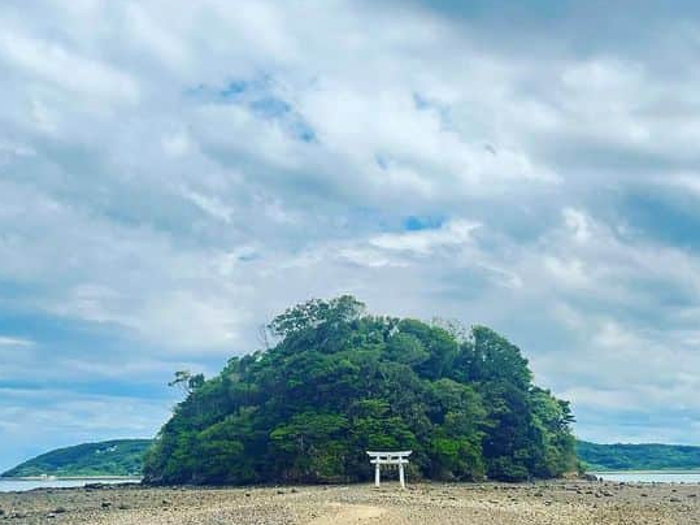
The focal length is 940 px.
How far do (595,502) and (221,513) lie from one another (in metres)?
21.4

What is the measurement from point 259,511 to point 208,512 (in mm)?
2408

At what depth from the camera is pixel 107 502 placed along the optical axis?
190 feet

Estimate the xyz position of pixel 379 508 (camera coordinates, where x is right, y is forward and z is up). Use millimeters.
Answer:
(1308, 40970, -10799)

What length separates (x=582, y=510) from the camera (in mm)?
41340

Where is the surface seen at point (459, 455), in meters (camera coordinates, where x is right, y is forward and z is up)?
(8.52, 73.37, -15.22)

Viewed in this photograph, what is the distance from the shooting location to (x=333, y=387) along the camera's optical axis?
257ft

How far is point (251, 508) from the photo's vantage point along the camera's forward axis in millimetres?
41365

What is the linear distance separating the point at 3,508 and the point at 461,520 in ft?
119

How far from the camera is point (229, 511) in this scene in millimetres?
40847

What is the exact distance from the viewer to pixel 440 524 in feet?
109

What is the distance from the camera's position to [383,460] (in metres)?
64.3

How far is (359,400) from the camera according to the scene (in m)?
75.3

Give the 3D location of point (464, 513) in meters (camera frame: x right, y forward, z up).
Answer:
(4.62, 37.95, -10.23)

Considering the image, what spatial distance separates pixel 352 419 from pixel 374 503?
95.2ft

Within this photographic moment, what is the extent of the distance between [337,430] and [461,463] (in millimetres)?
10099

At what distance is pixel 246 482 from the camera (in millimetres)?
77202
